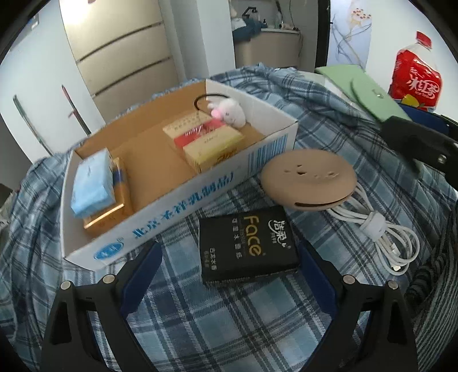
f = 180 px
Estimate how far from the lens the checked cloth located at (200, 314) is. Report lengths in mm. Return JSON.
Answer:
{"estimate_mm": 101}
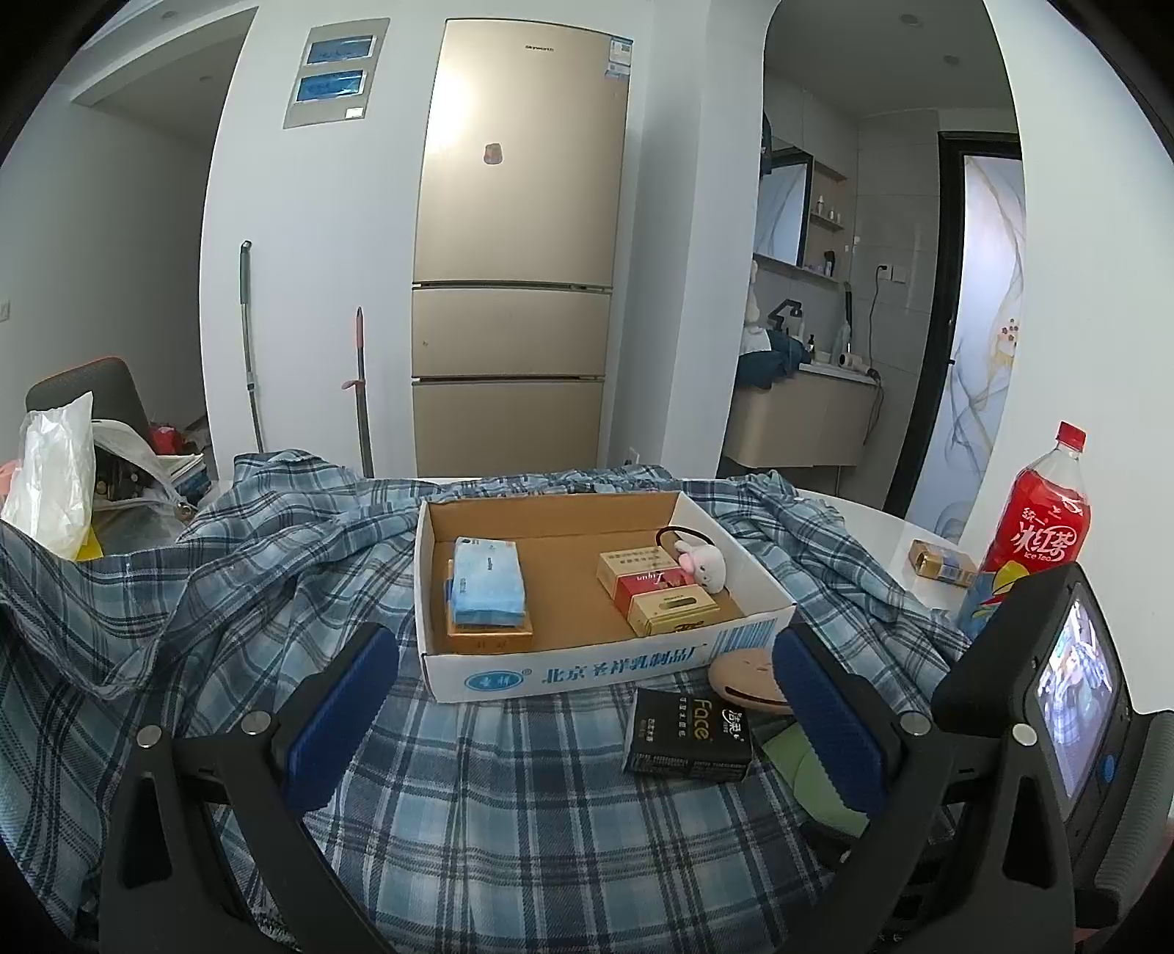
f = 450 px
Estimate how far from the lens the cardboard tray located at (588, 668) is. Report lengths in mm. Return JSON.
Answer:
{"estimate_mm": 238}
